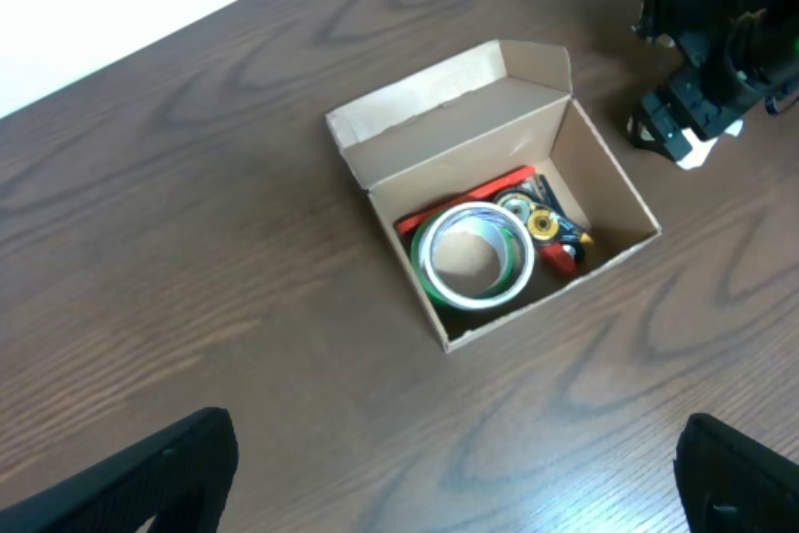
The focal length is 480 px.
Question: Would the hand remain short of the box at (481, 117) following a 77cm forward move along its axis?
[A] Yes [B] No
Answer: B

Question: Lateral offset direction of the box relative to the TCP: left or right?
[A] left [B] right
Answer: B

